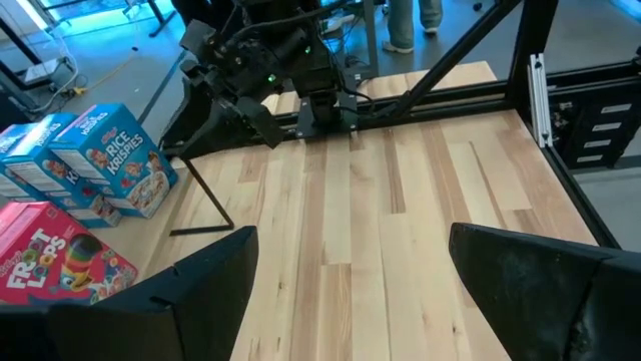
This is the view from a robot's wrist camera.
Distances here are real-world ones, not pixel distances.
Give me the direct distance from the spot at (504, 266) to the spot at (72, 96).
3865 millimeters.
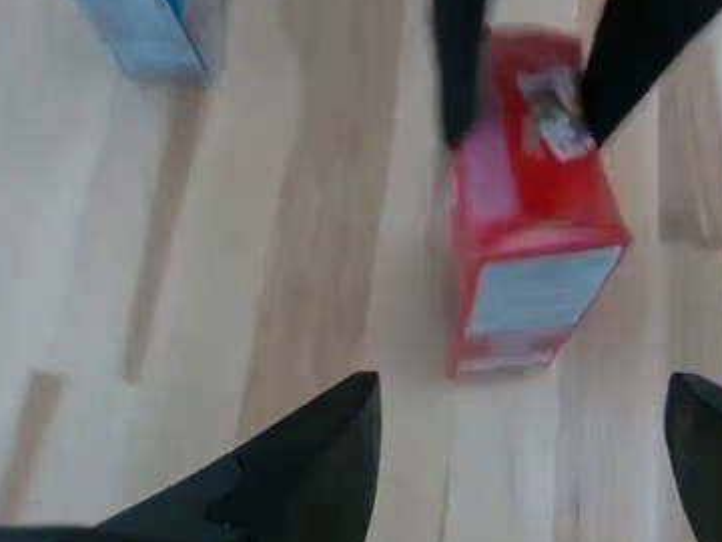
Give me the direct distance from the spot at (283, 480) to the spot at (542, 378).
226 millimeters.
